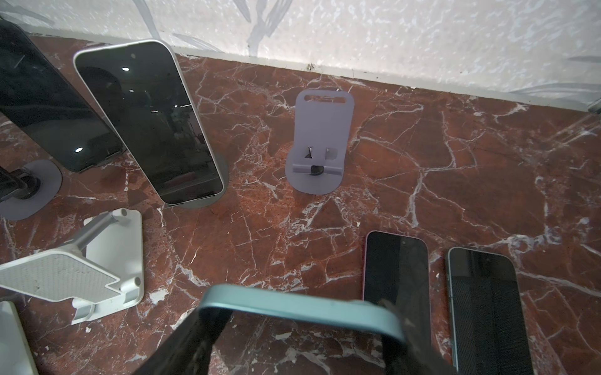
Measuring each object's horizontal distance from the right edge of the image, which is closer, the black phone at (48, 107) or the silver-edged phone at (149, 119)?
Answer:
The silver-edged phone
Would moving the gripper leftward in the image take it from the silver-edged phone at (149, 119) toward the teal-edged phone at (293, 306)?
Answer:
No
First claim: the teal-edged phone at (293, 306) is not nearer the camera than the black phone at (48, 107). Second claim: the black phone at (48, 107) is not nearer the camera than the teal-edged phone at (293, 306). Which is mistaken, the first claim or the second claim?
Answer:
The first claim
Suppose someone rolled the teal-edged phone at (293, 306) directly at the black phone at (48, 107). Would it head toward the left or right of the photo?
Answer:
Left
